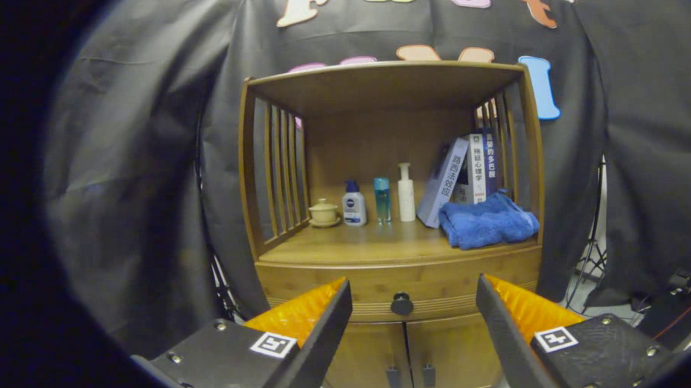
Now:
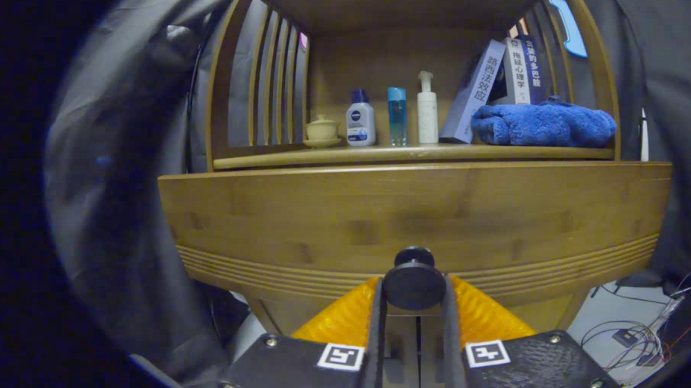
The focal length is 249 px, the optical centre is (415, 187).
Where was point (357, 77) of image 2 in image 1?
[347, 158]
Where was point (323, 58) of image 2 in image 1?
[316, 139]
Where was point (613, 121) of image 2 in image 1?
[538, 219]
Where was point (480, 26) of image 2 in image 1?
[450, 107]
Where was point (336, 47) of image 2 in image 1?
[326, 129]
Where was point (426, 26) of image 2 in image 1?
[404, 110]
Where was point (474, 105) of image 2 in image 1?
[441, 200]
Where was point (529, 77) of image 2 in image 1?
[486, 169]
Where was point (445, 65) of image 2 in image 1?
[419, 148]
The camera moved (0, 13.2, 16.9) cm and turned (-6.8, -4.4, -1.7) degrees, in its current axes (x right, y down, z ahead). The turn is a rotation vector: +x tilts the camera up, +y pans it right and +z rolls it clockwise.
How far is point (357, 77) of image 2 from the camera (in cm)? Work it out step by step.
In image 1: (347, 158)
Lens distortion: too large to triangulate
Depth by eye ≈ 56.0 cm
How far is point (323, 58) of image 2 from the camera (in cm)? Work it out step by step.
In image 1: (316, 139)
Lens distortion: too large to triangulate
Depth by eye ≈ 54.3 cm
